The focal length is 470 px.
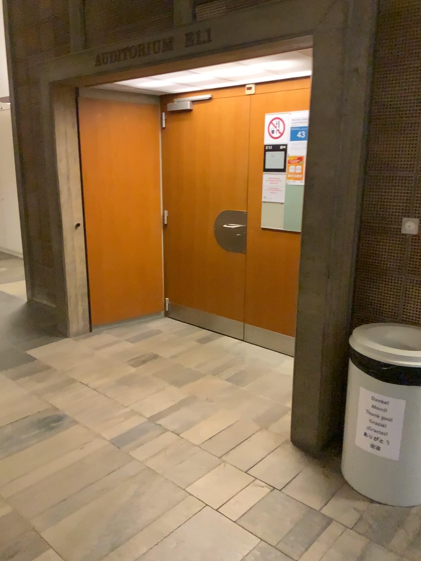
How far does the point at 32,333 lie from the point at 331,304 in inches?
113

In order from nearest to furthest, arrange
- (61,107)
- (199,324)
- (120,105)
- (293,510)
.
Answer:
(293,510)
(61,107)
(120,105)
(199,324)

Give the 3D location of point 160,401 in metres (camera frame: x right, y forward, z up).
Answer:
(-0.32, 3.03, -0.83)

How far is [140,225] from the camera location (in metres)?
4.37

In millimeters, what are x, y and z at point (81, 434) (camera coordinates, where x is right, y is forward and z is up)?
(-726, 2631, -902)

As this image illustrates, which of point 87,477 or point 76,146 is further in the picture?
point 76,146

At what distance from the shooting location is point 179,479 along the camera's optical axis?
2262 millimetres

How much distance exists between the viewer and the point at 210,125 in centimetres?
392

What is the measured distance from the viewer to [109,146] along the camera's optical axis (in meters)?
4.04

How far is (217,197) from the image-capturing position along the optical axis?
158 inches

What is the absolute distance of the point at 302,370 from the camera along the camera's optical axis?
7.95 ft

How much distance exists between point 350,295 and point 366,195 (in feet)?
1.86

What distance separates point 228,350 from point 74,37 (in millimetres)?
2868

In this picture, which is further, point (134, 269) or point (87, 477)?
point (134, 269)

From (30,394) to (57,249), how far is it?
1347mm

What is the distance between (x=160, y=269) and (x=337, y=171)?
2.65 metres

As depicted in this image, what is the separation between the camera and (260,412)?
2.91m

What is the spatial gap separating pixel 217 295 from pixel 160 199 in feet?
3.62

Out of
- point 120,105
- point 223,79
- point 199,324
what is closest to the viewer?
point 223,79

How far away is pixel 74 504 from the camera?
6.86ft

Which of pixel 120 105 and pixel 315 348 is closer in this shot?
pixel 315 348

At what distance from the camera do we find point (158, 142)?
4.35 metres

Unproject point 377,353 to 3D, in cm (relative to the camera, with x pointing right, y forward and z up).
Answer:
(74, 205, -35)
